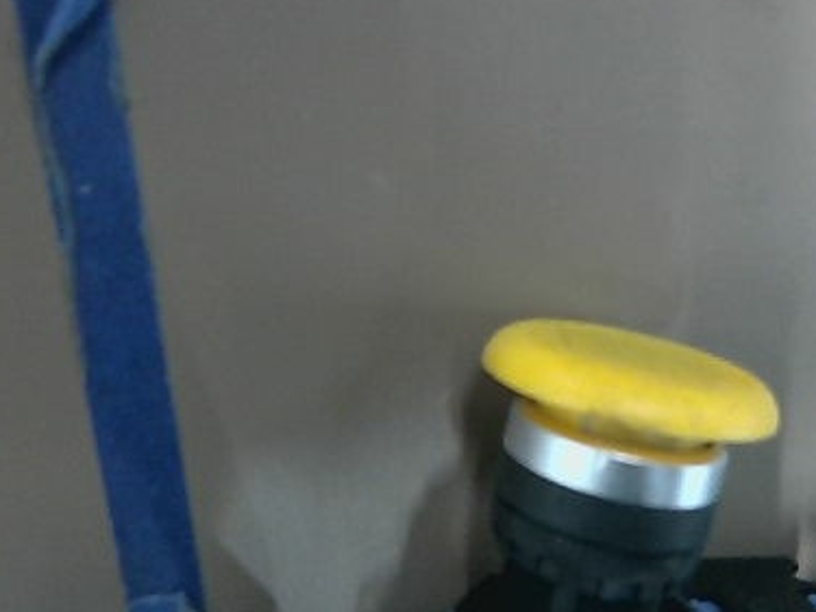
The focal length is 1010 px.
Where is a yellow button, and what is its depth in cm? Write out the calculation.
Location: (616, 384)
Endpoints: (483, 355), (778, 421)
Apparent span = sqrt((778 - 483)^2 + (421 - 355)^2) = 302 px
Actual span ≈ 3.8 cm
Distance from the camera = focal length * actual span / apparent span = 1010 * 3.8 / 302 = 12.7 cm
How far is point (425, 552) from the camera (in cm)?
15.3
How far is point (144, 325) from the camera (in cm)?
12.7
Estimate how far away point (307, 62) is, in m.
0.125
